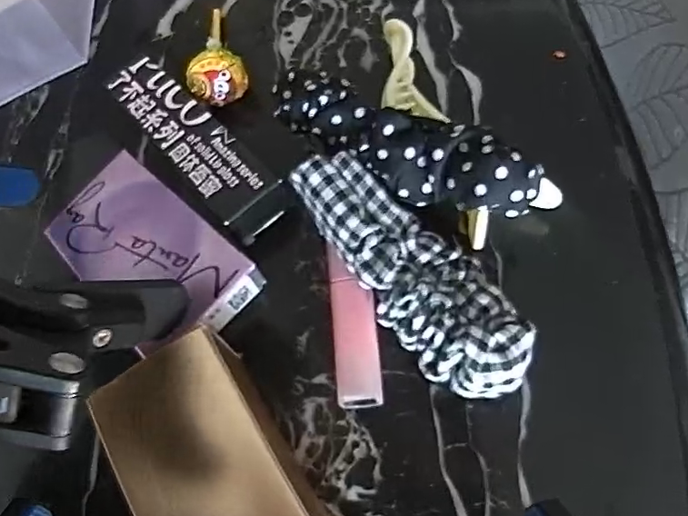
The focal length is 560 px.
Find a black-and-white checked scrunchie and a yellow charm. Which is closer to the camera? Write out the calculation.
Black-and-white checked scrunchie: pixel (436, 297), depth ≈ 15.9 cm
Yellow charm: pixel (214, 75), depth ≈ 21.8 cm
Comparison: 15.9 < 21.8
Answer: black-and-white checked scrunchie
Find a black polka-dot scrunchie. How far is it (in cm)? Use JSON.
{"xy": [432, 162], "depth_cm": 16.2}
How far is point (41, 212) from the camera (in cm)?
24.9
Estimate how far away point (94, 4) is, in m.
0.30
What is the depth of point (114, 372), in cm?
20.9
